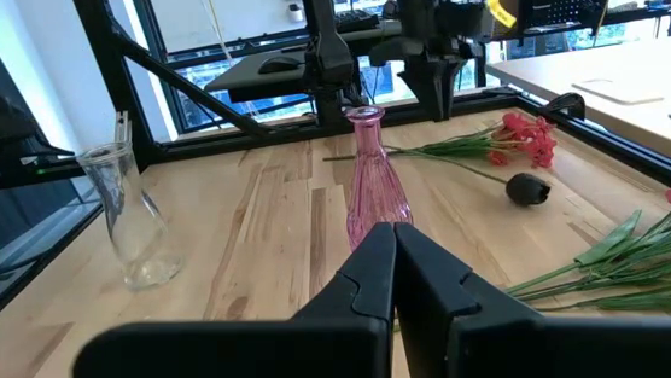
The gripper backs away from the green leaf at pixel column 622, row 232 by moving to the left.
For the green leaf at pixel column 622, row 232 to get to the pink vase at pixel column 378, row 205, it must be dragged across the image to the left.
